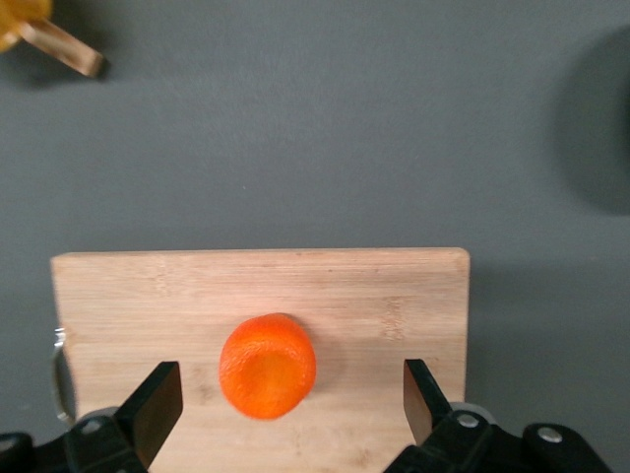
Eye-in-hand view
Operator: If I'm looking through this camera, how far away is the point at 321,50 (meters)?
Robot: Somewhere near 0.284 meters.
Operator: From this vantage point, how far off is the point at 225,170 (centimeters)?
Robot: That's 30.1 centimeters.
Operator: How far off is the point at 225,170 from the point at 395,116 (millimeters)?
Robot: Straight line: 137 millimeters.
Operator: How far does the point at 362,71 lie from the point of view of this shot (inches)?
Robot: Maybe 11.2 inches.
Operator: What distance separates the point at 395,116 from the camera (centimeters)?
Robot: Roughly 28.7 centimeters from the viewpoint.
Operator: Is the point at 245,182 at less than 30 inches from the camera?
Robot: yes
